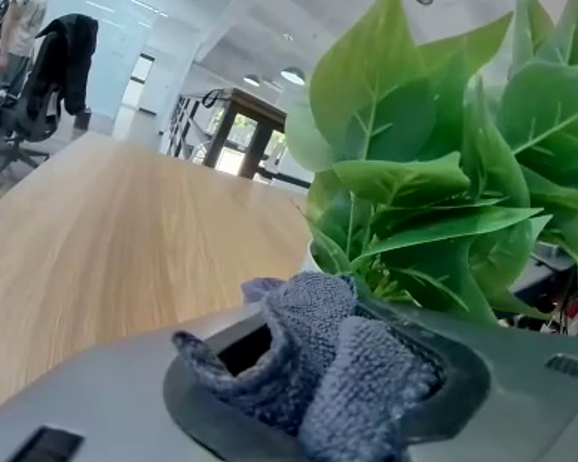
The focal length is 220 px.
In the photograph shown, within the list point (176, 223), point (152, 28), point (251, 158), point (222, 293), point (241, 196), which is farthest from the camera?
point (152, 28)

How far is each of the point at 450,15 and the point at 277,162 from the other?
347.3 centimetres

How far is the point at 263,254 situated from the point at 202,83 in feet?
22.484

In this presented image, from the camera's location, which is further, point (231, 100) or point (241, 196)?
point (231, 100)

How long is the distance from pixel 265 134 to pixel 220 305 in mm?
734

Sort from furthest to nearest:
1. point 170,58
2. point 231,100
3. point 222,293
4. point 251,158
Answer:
point 170,58
point 251,158
point 231,100
point 222,293

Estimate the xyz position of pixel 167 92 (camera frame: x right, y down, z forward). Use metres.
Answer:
(-3.085, -3.209, 4.582)

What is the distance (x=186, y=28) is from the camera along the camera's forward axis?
3470 mm

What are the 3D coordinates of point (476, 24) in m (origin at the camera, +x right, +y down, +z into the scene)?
(2.421, -2.675, 1.553)

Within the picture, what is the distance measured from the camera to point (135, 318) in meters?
0.169

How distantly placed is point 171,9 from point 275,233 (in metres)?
5.595

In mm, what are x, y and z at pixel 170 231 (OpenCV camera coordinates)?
(-165, 3, 303)

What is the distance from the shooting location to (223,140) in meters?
0.751

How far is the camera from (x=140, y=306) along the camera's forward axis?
7.13 inches

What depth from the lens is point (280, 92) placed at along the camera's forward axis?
6100 mm

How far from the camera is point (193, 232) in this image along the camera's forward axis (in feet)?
1.072

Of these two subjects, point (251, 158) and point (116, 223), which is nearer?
point (116, 223)

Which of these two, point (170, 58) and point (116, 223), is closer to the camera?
point (116, 223)

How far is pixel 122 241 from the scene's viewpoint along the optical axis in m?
0.238

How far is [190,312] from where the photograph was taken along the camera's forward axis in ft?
0.662

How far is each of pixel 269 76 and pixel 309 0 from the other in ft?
10.489

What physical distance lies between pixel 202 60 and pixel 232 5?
4096 mm

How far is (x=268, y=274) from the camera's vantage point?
30.8 centimetres
